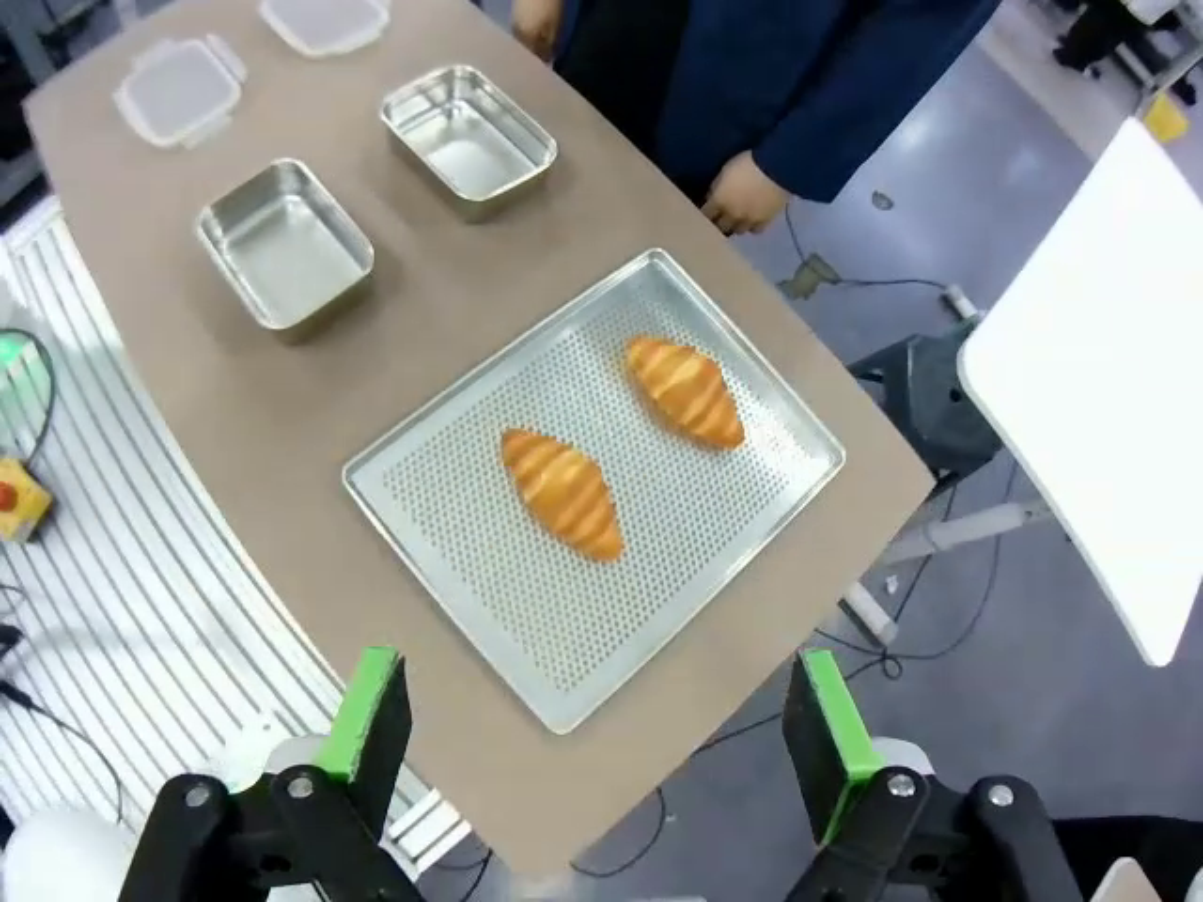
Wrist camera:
Report the longest visible dimension of the croissant @ (561, 487).
[a] 14.3 centimetres
[b] 28.2 centimetres
[a] 14.3 centimetres
is the croissant @ (561, 487) thinner than 5 centimetres across
[a] Yes
[b] No
[b] No
